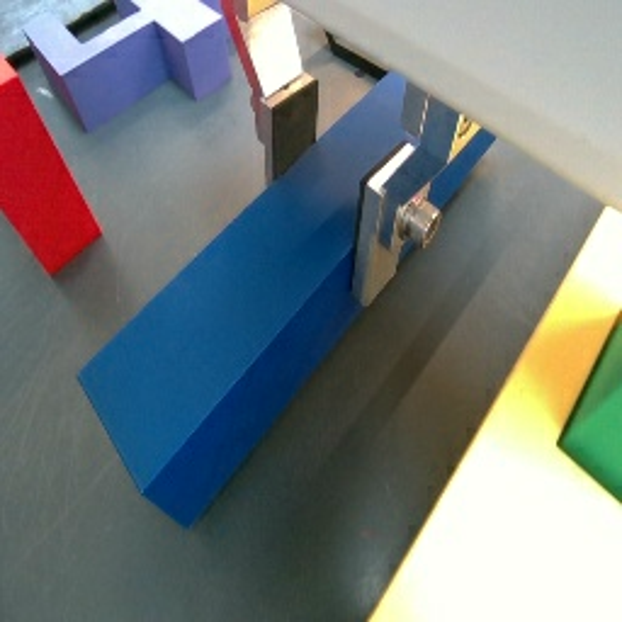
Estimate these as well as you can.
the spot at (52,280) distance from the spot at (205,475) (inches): 5
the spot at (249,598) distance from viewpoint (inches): 5
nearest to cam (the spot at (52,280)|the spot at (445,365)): spot at (445,365)
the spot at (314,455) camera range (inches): 6
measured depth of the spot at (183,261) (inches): 7
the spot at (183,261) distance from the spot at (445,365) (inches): 5
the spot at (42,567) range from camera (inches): 5
